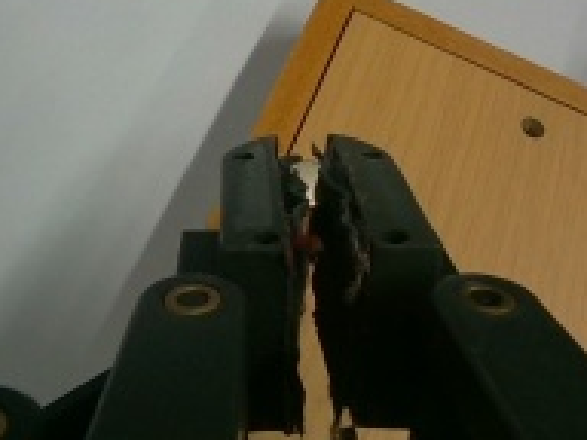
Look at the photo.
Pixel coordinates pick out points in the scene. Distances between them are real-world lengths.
- how far is it the spot at pixel 243,304 to the spot at pixel 325,68
- 9.5 centimeters.
- Need depth of the spot at pixel 157,19 from the camera.
- 16.7 centimeters.
- How far does the spot at pixel 414,362 lie from the point of view of this shot?
- 8.0 centimeters.
- Please verify whether the lens is less than 30 centimeters from the spot at pixel 22,62.
- Yes.
- Given the spot at pixel 325,68 and the spot at pixel 518,38, return the one farther from the camera.
- The spot at pixel 518,38.
- depth from camera for the spot at pixel 423,273
- 7.8 centimeters.
- What's the distance to the spot at pixel 243,304 from the camera position?
- 7.1 centimeters.
